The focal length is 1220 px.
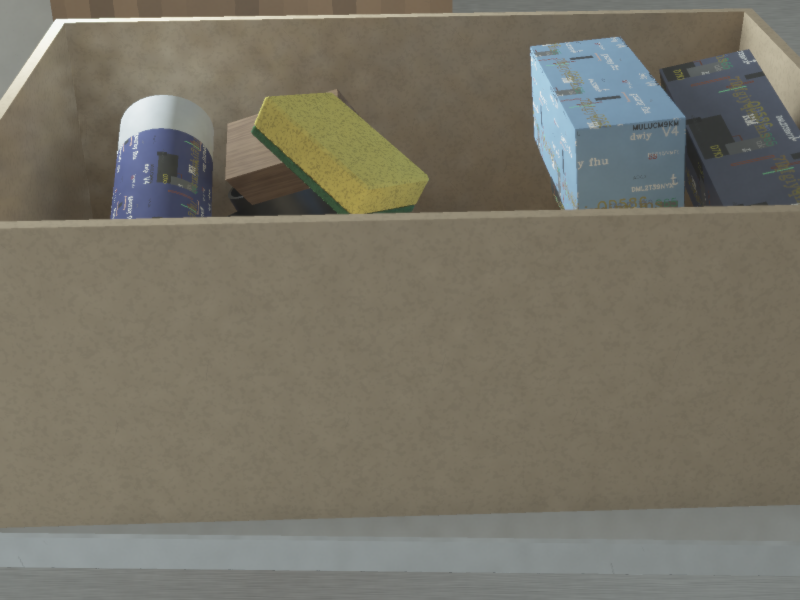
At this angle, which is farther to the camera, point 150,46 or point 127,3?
point 127,3

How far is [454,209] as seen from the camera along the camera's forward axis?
1134mm

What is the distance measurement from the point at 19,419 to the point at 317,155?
0.259 m

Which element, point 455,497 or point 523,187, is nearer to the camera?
point 455,497

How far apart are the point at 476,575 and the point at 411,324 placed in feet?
3.631

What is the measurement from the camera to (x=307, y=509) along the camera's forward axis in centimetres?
80.6

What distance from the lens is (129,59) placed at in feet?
3.445

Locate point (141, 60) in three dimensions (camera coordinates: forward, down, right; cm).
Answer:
(105.1, -20.7, -22.3)

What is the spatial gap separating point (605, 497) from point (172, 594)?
1.076m

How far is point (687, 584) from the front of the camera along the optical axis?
1.751m

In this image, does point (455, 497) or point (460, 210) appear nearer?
point (455, 497)

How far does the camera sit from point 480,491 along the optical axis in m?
0.804

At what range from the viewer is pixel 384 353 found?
747 millimetres

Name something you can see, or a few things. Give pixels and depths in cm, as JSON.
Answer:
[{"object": "sponge", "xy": [338, 154], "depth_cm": 82.2}]

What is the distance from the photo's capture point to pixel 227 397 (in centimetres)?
75.9

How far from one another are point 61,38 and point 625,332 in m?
0.557

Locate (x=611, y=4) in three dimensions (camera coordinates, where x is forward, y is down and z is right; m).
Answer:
(4.237, -1.029, 0.736)

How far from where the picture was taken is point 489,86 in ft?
3.527
